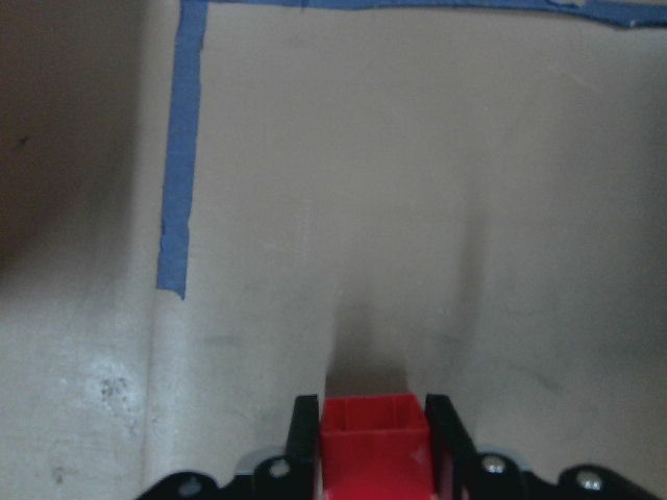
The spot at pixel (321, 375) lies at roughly 166 mm from the camera.
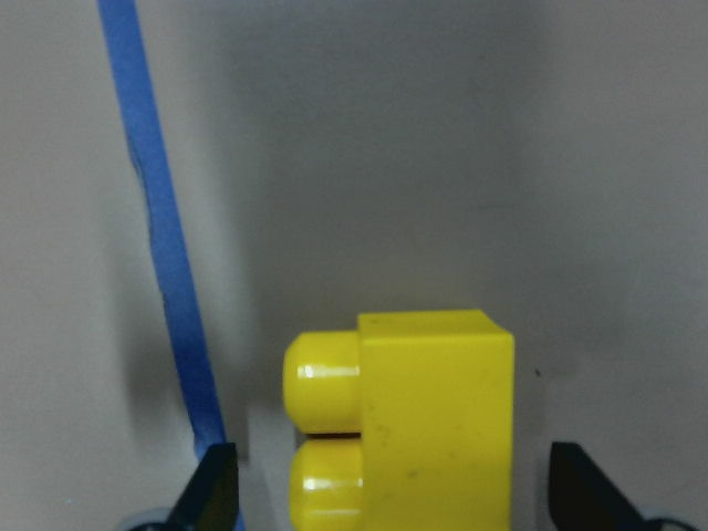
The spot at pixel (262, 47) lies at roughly 144 mm from the camera.
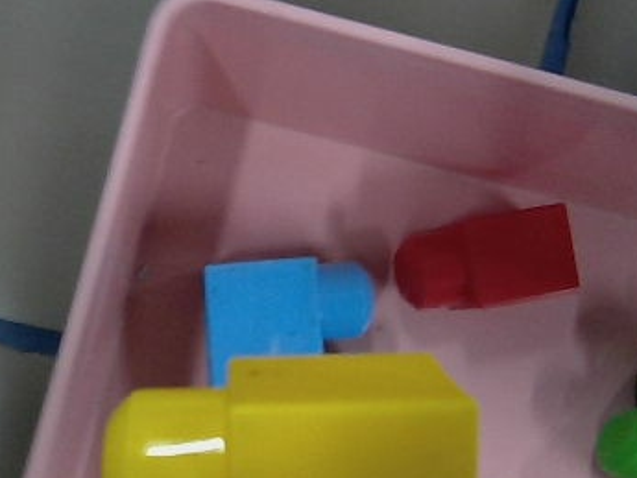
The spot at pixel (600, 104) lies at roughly 238 mm from the camera.
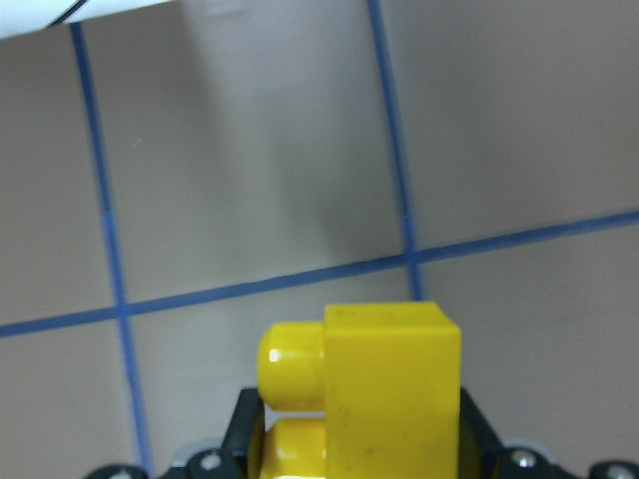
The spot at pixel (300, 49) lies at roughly 372 mm from the camera.
